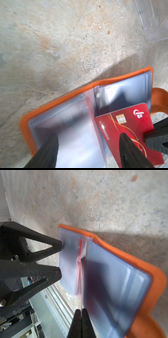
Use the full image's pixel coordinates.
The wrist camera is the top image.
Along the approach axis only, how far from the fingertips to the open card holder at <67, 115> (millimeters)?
It's 14 millimeters.
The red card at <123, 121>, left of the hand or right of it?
Right, as far as I can tell.
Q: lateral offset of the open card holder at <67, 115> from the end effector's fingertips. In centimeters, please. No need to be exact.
Close to 2 centimeters to the left.
